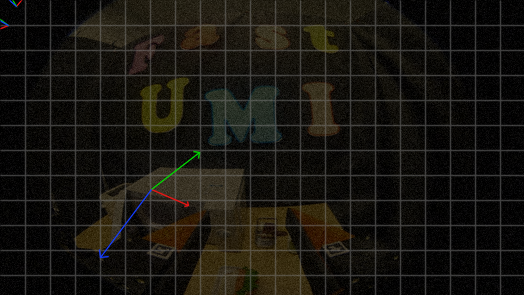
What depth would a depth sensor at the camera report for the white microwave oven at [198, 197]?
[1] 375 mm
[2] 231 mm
1
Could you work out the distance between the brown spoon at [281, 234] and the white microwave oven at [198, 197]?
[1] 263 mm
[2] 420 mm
1
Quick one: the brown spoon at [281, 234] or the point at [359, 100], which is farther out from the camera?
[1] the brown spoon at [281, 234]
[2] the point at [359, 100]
2
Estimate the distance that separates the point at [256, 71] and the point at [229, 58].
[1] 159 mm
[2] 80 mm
1
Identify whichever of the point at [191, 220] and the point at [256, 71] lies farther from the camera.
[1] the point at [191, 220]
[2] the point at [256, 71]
2
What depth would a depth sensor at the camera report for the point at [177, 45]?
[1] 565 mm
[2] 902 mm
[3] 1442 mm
1
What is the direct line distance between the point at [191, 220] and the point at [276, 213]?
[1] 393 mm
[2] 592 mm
2
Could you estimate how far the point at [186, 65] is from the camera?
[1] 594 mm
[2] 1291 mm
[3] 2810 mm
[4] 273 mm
1
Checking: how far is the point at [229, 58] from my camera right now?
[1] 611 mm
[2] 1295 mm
1
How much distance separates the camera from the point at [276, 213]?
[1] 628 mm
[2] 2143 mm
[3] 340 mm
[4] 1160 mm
1
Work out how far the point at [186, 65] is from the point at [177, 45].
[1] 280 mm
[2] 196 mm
2
